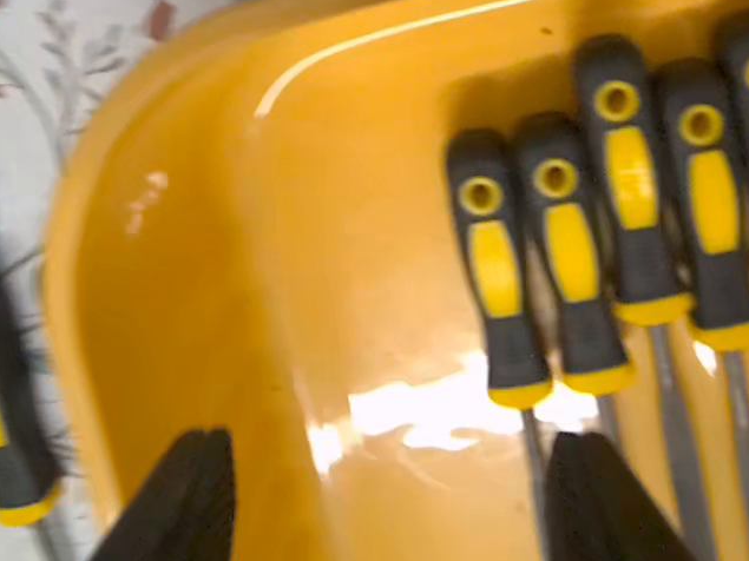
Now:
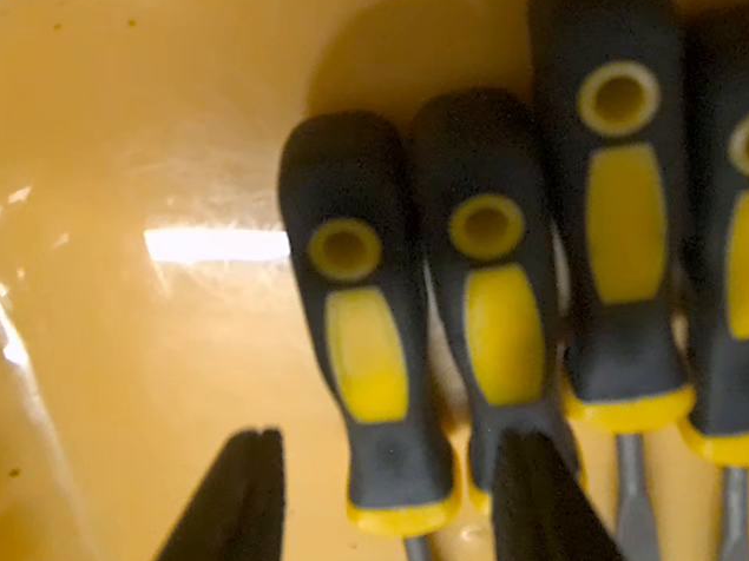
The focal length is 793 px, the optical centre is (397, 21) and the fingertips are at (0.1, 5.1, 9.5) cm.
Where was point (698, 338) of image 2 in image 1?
[687, 259]
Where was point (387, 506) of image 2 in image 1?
[510, 385]
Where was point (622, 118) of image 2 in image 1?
[620, 111]
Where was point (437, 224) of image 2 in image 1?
[528, 180]
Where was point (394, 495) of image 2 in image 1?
[514, 376]
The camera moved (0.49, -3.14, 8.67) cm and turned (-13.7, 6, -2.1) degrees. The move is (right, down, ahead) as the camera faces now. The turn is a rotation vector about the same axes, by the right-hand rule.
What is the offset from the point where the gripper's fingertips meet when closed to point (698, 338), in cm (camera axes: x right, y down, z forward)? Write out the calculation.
Same point in image 1: (687, 259)
Lens distortion: small
With the camera's turn undone = (687, 259) rotated by (13.7, -6, 2.1) degrees = (581, 67)
Shift in y = 67 - 338 = -271 px
Pixels from centre = 67 - 21 = 46 px
Depth = (focal length · move down - pixels from centre · move ahead) / shift = (793 · (-3.14) - 46 · 8.67) / (-271) = (-2490.02 - 398.82) / (-271) = -2888.84 / (-271) = 10.7 cm
Right of the camera ≈ 4.1 cm
Down from the camera ≈ 4.0 cm
Offset = (right, down, depth) - fingertips = (4.1, 4.0, 10.7) - (0.1, 5.1, 9.5) = (4.0, -1.1, 1.2) cm
If I closed now, would that point be between the fingertips? no
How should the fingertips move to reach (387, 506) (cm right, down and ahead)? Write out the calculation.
Same point in image 1: (510, 385)
Lens distortion: small
With the camera's turn undone = (510, 385) rotated by (13.7, -6, 2.1) degrees = (412, 174)
Shift in y = 174 - 506 = -332 px
Pixels from centre = 174 - 21 = 153 px
Depth = (focal length · move down - pixels from centre · move ahead) / shift = (793 · (-3.14) - 153 · 8.67) / (-332) = (-2490.02 - 1326.51) / (-332) = -3816.53 / (-332) = 11.5 cm
Right of the camera ≈ -0.1 cm
Down from the camera ≈ 6.6 cm
Offset = (right, down, depth) - fingertips = (-0.1, 6.6, 11.5) - (0.1, 5.1, 9.5) = (-0.2, 1.5, 2.0) cm
If I closed now, would that point be between the fingertips? no
